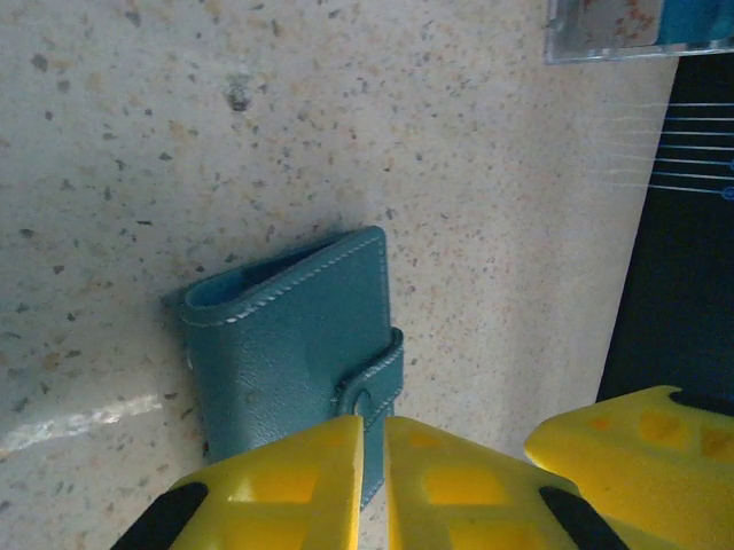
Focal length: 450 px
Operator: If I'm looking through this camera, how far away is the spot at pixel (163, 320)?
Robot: 10.5 cm
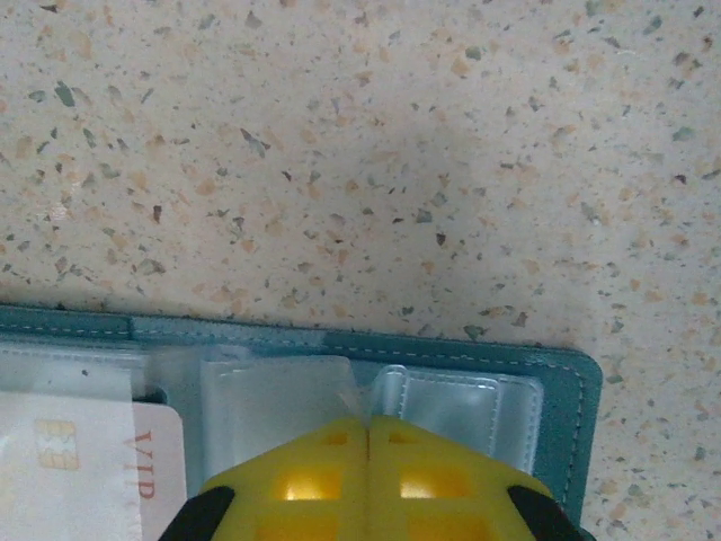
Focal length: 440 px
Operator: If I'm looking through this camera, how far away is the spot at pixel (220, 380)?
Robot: 9.6 cm
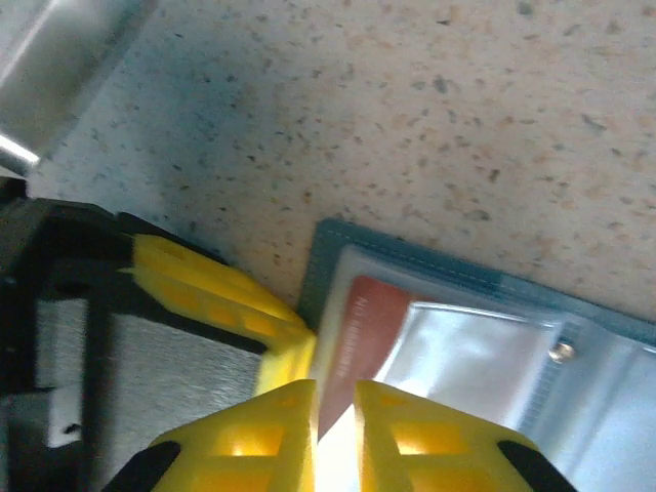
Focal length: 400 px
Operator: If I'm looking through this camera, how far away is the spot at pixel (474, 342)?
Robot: 11.0 cm
